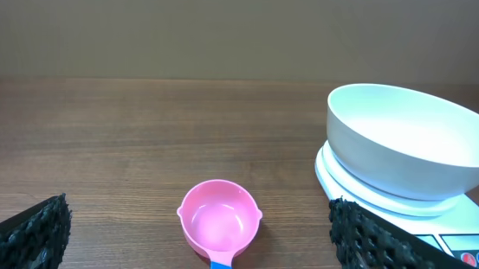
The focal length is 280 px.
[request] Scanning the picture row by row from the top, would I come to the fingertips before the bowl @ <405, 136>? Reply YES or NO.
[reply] NO
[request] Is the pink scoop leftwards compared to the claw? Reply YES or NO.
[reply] NO
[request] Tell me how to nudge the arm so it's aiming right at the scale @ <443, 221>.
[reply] right: 236 mm; down: 146 mm
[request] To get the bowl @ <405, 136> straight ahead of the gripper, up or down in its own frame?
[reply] down
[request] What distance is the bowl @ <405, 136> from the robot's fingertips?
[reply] approx. 372 mm
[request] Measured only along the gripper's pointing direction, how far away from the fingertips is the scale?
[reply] approx. 131 mm
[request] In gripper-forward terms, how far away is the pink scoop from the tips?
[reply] approx. 153 mm
